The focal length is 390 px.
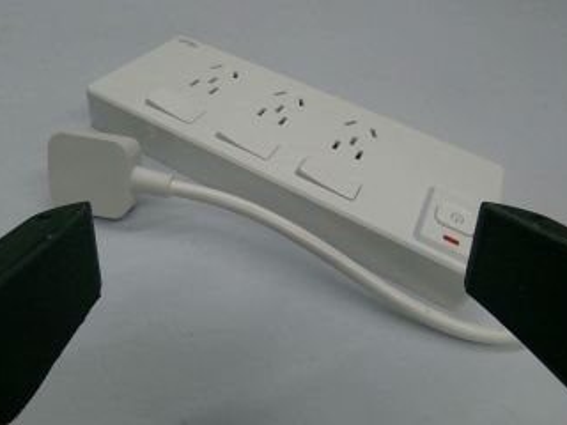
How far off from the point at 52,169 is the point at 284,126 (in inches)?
4.37

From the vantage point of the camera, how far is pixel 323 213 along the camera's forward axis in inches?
6.79

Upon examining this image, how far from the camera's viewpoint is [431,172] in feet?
0.641

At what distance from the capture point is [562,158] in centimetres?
27.1

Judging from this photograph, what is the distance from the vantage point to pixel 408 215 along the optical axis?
0.173 m

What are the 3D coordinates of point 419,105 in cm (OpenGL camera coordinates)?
(9.8, 7.8, -28.6)

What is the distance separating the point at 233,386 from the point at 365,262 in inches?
3.17

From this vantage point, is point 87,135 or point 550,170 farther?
point 550,170

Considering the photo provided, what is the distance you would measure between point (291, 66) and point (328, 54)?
0.043 m

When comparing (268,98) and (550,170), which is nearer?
(268,98)

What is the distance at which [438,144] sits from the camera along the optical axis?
21.3 cm

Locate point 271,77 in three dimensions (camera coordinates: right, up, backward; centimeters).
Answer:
(-0.7, 8.1, -23.1)

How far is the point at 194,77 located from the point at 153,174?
0.271ft

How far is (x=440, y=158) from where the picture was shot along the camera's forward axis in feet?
0.671

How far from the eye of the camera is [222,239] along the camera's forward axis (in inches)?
6.95

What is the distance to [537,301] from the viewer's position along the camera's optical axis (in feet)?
0.261

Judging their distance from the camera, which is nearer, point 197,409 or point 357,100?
point 197,409

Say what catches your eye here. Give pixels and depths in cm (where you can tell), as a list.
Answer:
- strip (298,163): 18.3 cm
- cable (298,239)
- plug (94,172): 15.8 cm
